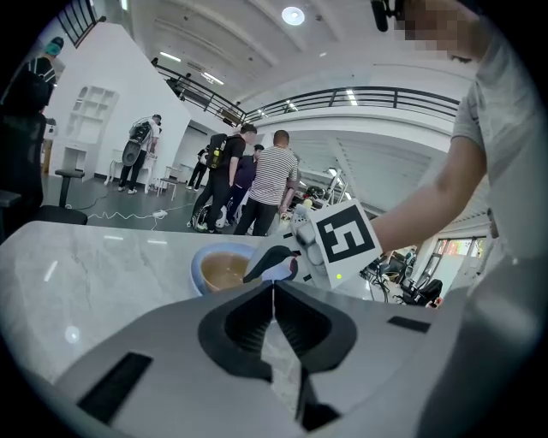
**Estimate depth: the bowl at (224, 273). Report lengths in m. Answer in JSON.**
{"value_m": 0.256}

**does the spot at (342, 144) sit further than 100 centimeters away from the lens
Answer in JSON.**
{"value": true}

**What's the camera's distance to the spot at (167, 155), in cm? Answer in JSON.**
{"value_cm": 240.8}

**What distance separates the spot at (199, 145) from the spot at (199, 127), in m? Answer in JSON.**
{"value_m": 0.751}

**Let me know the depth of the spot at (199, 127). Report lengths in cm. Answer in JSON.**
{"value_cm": 388.3}

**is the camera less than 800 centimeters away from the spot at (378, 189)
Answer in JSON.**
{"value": true}

